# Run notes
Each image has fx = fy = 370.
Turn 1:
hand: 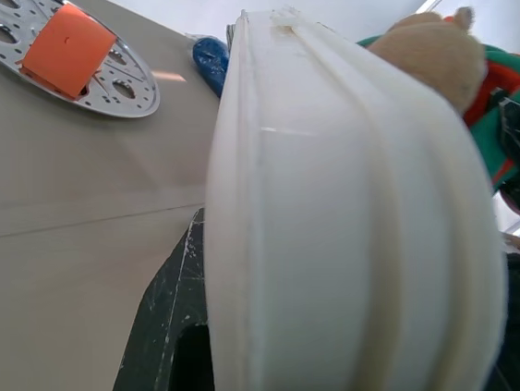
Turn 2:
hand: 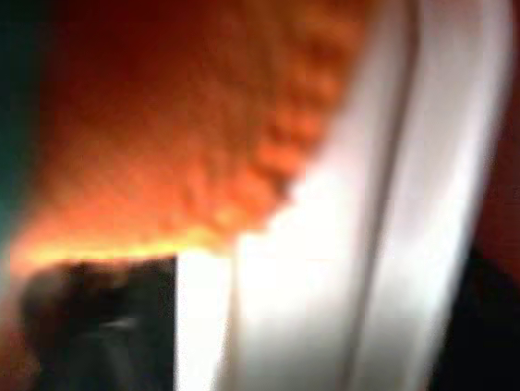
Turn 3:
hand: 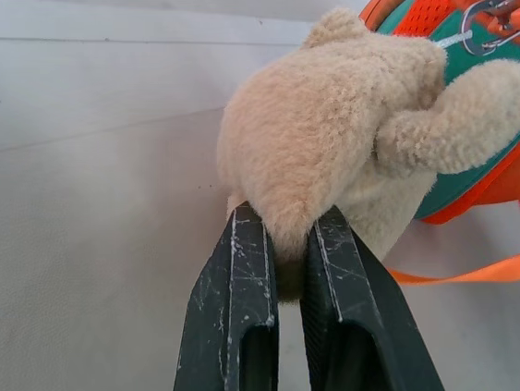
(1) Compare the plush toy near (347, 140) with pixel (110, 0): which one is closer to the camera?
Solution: the plush toy near (347, 140)
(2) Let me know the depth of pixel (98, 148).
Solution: roughly 5.2 inches
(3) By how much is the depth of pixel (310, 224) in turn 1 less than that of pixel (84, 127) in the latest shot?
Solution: 3.1 inches
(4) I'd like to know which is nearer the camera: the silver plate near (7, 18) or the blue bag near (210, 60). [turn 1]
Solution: the silver plate
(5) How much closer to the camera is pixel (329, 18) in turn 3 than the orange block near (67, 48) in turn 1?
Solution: 8.8 inches
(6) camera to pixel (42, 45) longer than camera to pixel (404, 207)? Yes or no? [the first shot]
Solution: yes
